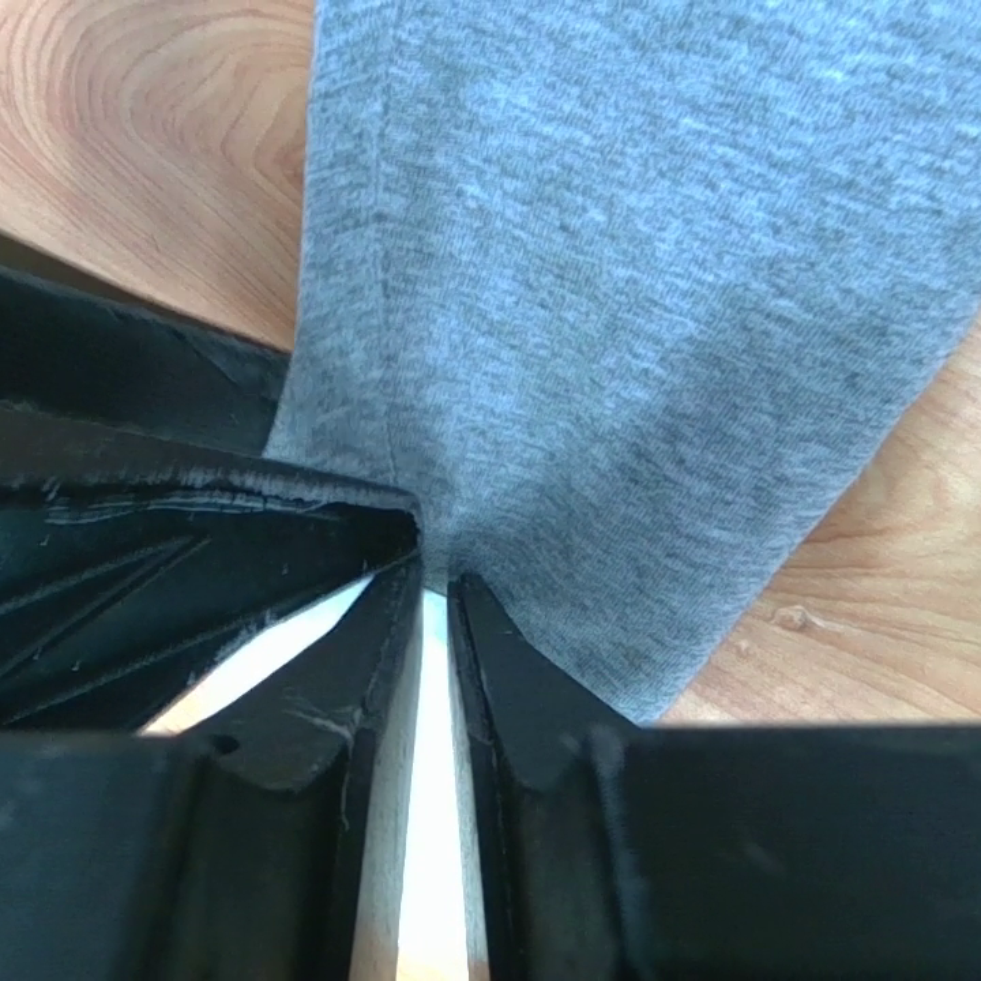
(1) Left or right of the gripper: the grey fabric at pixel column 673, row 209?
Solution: Right.
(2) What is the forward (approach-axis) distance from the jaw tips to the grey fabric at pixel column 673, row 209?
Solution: Approx. 0.010 metres.
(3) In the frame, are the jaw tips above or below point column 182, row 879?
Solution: Above.
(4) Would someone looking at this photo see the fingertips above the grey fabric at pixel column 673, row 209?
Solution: No.
